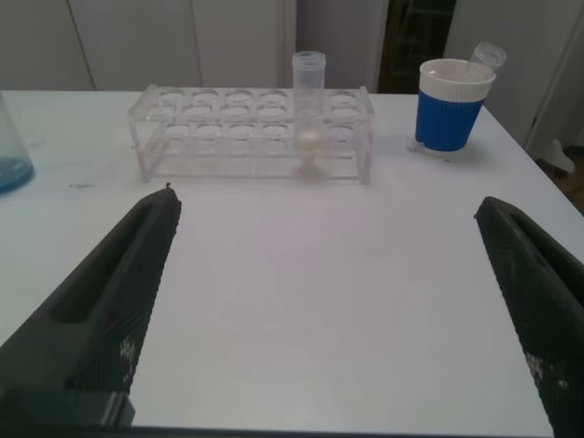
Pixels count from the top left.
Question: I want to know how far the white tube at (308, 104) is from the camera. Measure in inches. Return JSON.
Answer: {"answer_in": 14.9}

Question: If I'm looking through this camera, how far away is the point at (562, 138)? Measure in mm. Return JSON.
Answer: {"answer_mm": 1725}

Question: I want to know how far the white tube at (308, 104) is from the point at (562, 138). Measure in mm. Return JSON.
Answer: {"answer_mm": 1808}

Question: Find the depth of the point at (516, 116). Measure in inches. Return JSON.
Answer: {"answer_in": 60.3}

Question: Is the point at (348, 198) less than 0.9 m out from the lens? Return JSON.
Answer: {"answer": true}

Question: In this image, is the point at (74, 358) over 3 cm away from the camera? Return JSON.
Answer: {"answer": true}

